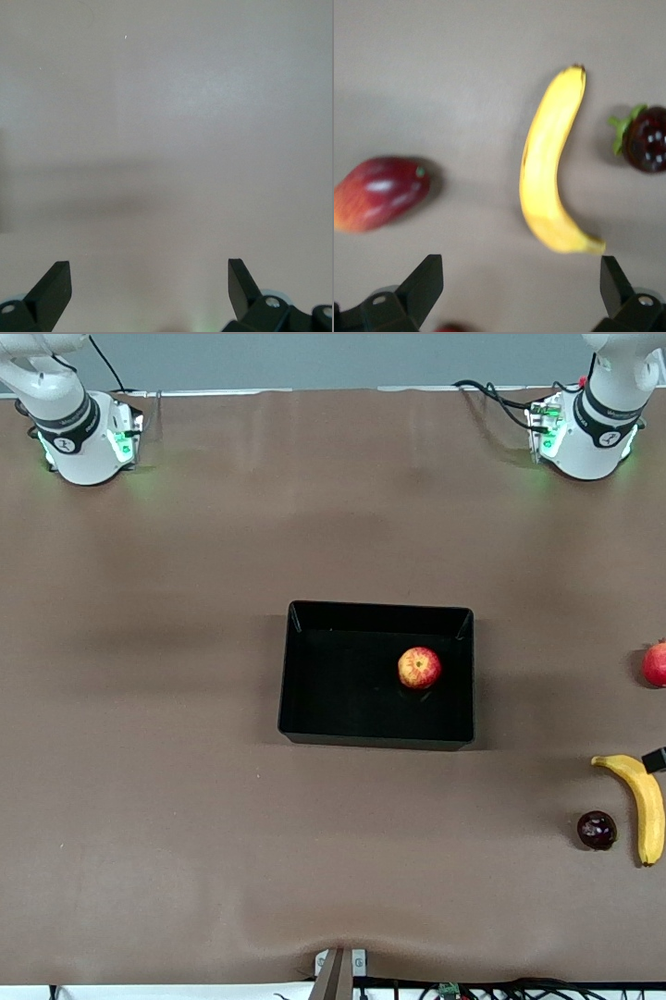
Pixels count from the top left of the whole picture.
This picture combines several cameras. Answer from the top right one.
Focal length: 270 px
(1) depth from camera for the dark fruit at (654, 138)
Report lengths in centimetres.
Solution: Approx. 22.8cm
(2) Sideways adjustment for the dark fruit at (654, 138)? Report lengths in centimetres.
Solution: Right 10.9cm
